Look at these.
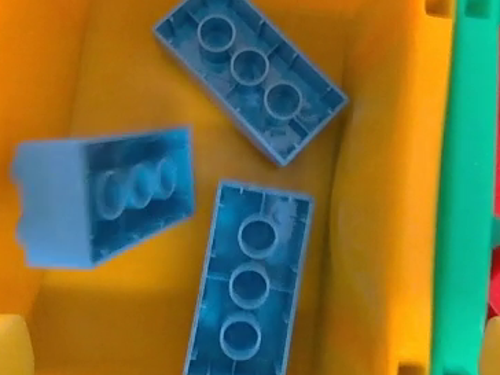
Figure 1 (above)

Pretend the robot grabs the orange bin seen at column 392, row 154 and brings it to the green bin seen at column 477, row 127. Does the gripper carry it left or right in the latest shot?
right

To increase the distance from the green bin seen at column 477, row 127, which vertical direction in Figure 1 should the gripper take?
down

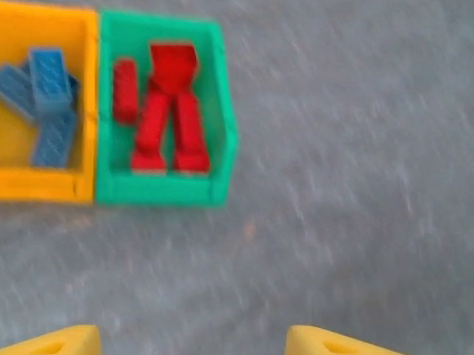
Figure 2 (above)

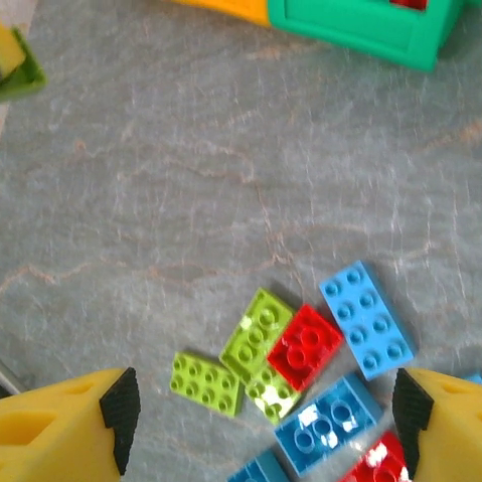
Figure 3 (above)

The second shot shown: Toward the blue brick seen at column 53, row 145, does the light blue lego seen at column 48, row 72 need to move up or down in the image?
down

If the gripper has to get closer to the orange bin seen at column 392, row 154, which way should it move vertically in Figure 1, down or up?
up

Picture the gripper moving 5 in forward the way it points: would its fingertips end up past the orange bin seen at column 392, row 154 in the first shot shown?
yes

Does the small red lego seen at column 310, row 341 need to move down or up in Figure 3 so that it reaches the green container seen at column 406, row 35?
up

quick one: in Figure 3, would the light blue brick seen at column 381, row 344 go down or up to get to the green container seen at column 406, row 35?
up

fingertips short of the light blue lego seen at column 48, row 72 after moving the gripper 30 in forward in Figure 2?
no

